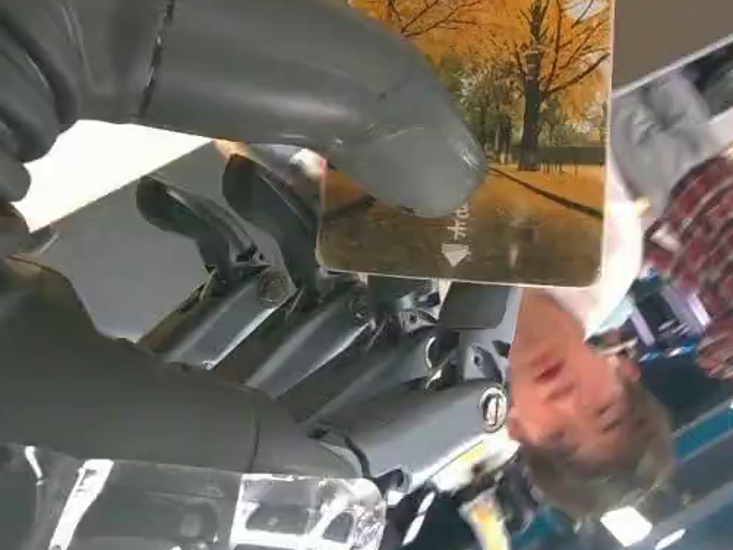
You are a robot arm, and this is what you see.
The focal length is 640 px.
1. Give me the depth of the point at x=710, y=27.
Around 29.1 centimetres.
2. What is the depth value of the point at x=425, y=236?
Around 11.7 centimetres.
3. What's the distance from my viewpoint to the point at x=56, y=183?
Around 59.8 centimetres.
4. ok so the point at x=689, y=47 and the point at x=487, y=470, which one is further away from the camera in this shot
The point at x=487, y=470.
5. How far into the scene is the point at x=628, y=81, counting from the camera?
Around 28.8 centimetres.
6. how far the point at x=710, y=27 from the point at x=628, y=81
Around 5.4 centimetres.
